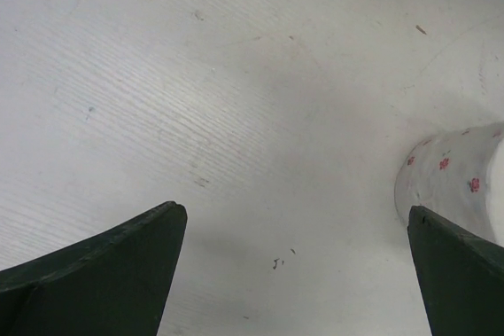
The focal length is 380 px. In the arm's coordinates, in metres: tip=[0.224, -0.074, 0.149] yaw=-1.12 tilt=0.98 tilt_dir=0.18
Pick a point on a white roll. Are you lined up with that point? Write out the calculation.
White roll: pixel (498, 175)
Spot straight below the gripper: (230, 194)
Error right in the picture ≈ 0.137 m
Error up in the picture ≈ 0.014 m
Picture right, in the arm's axes = (cos(yaw), sin(yaw)) = (cos(-1.12), sin(-1.12)) = (0.436, -0.900)
Picture up, in the arm's axes = (-sin(yaw), cos(yaw)) = (0.900, 0.436)
Move = error right · picture right + error up · picture up = 0.137 · (0.436, -0.900) + 0.014 · (0.900, 0.436) = (0.072, -0.117) m
Target = tip + move = (0.224, -0.074) + (0.072, -0.117) = (0.296, -0.191) m
Distance to move = √(0.072² + (-0.117)²) = 0.137 m
Lined up (within 0.02 m)? 0.137 ≥ 0.02, so no
